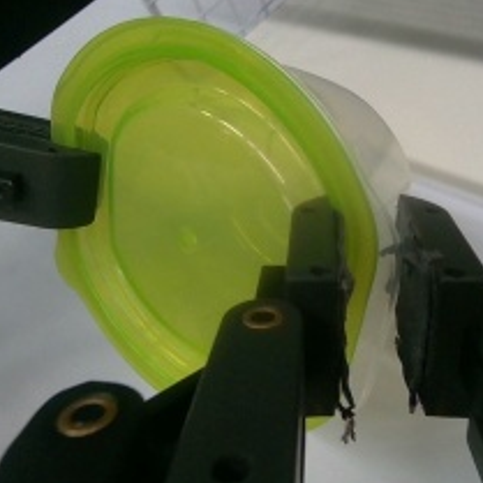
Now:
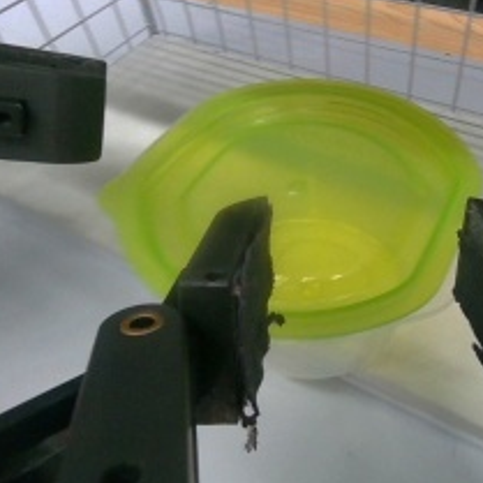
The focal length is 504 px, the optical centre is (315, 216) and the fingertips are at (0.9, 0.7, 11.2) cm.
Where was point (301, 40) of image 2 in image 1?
out of view
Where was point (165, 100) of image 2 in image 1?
[351, 14]
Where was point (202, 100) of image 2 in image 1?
[382, 12]
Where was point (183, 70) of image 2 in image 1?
out of view
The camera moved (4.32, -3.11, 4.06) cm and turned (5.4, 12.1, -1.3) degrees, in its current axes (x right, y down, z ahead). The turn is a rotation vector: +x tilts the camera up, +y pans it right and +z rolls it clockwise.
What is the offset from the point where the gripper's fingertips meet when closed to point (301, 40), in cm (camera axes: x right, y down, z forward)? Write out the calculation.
In image 1: out of view, so can't triangulate
Depth ≈ 33.4 cm
Right of the camera = (x - centre x) * depth / focal length = (301 - 315) * 33.4 / 504 = -0.9 cm
Down from the camera = (y - centre y) * depth / focal length = (40 - 216) * 33.4 / 504 = -11.7 cm
From the fingertips = (right, down, depth) - fingertips = (-0.9, -11.7, 33.4) - (0.9, 0.7, 11.2) = (-1.8, -12.4, 22.2) cm
Between the fingers? no
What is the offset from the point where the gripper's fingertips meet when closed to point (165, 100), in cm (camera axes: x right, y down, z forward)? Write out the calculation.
In image 1: (351, 14)
Lens distortion: small
Without the rotation = (351, 14) rotated by (-5.4, -12.1, 1.3) degrees = (248, 66)
Shift in x = 248 - 165 = 83 px
Pixels from centre = 248 - 315 = -67 px
Depth = (focal length * move right - pixels from centre * move ahead) / shift = (504 * 4.32 - (-67) * 4.06) / 83 = (2177.28 - (-272.02)) / 83 = 2449.3 / 83 = 29.5 cm
Right of the camera = (x - centre x) * depth / focal length = (165 - 315) * 29.5 / 504 = -8.8 cm
Down from the camera = (y - centre y) * depth / focal length = (100 - 216) * 29.5 / 504 = -6.8 cm
From the fingertips = (right, down, depth) - fingertips = (-8.8, -6.8, 29.5) - (0.9, 0.7, 11.2) = (-9.7, -7.5, 18.3) cm
Between the fingers? no
